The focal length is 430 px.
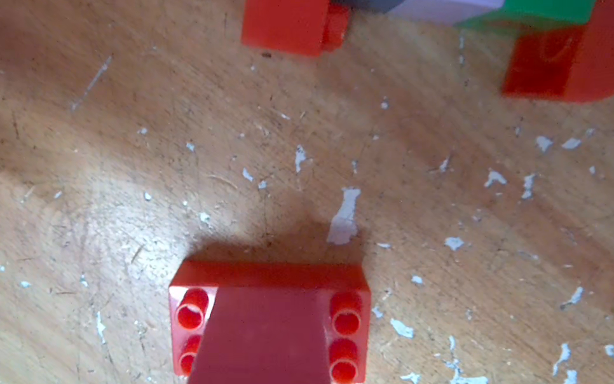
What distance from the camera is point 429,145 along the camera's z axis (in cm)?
14.5

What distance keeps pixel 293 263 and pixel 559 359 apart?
102 millimetres

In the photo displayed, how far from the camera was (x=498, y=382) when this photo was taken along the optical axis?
0.543 ft

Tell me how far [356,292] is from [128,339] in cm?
9.0

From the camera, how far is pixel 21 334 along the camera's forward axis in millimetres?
154

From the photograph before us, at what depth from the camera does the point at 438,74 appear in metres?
0.140

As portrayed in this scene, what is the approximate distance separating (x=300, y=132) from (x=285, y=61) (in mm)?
21

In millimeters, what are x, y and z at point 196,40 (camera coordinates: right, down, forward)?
(-36, -44, 134)

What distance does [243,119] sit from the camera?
0.140 meters

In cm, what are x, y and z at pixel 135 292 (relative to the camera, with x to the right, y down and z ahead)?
(-6.5, 3.5, 15.2)

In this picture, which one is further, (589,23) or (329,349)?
(329,349)

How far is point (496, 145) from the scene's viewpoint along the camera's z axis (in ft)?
0.478

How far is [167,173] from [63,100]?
0.134 ft

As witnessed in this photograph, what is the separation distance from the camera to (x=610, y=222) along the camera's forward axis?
0.503 ft

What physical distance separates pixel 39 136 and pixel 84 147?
1.6 cm

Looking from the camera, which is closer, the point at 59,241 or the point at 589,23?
the point at 589,23

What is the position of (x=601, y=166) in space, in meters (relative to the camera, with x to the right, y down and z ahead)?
(0.092, -0.007, 0.149)

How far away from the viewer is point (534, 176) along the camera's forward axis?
14.9 centimetres

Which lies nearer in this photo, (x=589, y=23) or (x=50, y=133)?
(x=589, y=23)

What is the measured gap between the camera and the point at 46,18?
0.426ft
